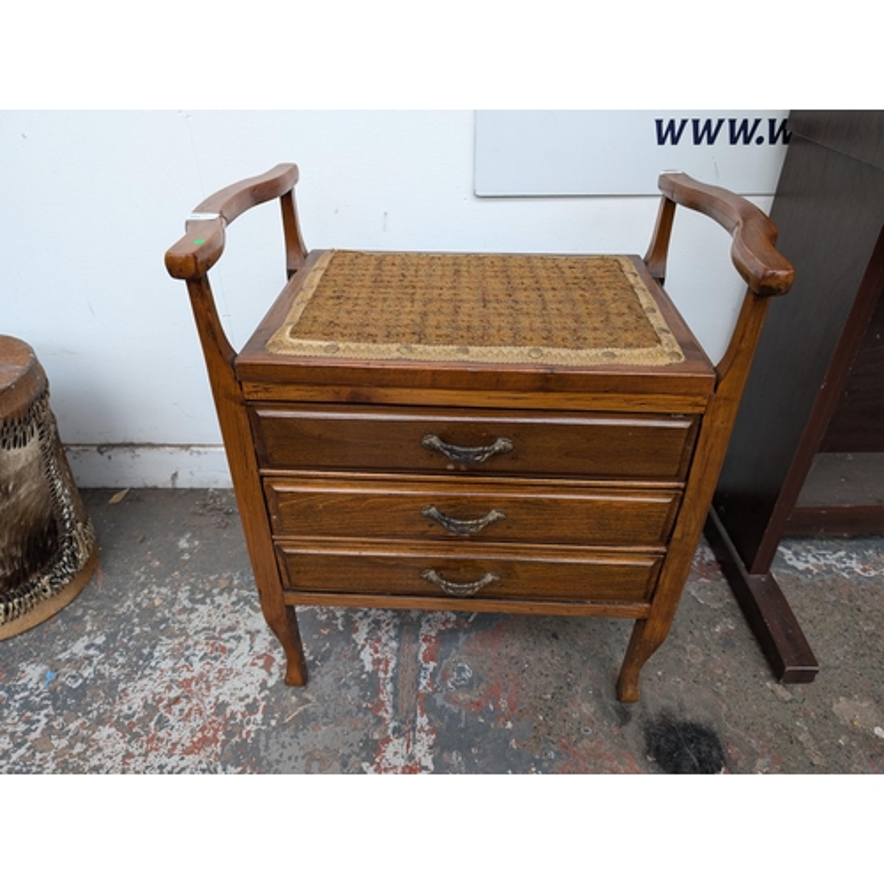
[INFO] distance from camera to the stool's left arm rest at pixel (227,213): 95.2 cm.
[INFO] Euclidean the stool's left arm rest at pixel (227,213)–the stool's right arm rest at pixel (734,221): 57.2 cm.
[INFO] the bottom drawer front at pixel (469,573) depth: 105.9 cm.
[INFO] the woven patterned fabric observed depth: 99.3 cm.
[INFO] the fall-front drawer at pixel (472,441) distance from viewpoint: 93.8 cm.
[INFO] the stool's right arm rest at pixel (734,221) depth from viewpoint: 92.6 cm.
[INFO] closer one (the twin handled piano stool at pixel (474,419), pixel (347,701)): The twin handled piano stool at pixel (474,419).
